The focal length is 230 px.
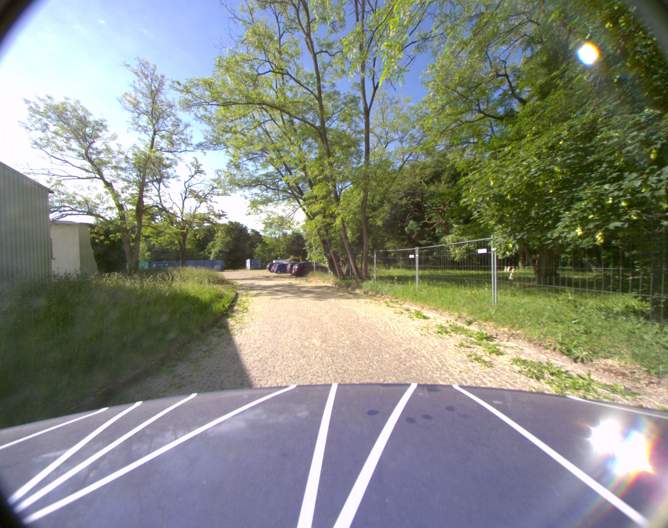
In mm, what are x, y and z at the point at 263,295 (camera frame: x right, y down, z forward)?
(-3951, 1569, 12883)

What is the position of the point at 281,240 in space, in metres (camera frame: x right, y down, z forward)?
(-16.62, -7.83, 71.91)

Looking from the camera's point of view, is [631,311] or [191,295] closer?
[631,311]

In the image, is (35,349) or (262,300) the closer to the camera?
(35,349)

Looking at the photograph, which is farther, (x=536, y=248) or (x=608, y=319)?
(x=608, y=319)

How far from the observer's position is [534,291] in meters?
10.0

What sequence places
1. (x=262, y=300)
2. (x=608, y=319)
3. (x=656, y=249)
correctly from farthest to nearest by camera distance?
(x=262, y=300)
(x=608, y=319)
(x=656, y=249)

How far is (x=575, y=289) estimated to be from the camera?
9.27 metres

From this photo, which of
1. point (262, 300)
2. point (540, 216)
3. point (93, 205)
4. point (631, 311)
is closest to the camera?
point (540, 216)

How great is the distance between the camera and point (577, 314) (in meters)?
5.36

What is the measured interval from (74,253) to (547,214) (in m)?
24.8

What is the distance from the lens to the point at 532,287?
10743 mm

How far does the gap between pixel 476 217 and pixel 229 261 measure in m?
67.6

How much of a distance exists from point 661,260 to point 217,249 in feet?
230

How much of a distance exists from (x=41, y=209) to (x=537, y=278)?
2014cm

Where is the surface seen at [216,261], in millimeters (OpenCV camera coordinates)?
(-25816, -1092, 50823)

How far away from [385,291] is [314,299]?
10.4 feet

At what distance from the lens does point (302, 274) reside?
1032 inches

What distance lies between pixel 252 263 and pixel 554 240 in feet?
180

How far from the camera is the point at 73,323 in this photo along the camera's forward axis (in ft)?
11.2

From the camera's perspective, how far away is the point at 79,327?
340 cm

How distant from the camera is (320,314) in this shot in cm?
757

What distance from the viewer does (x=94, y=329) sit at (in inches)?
136
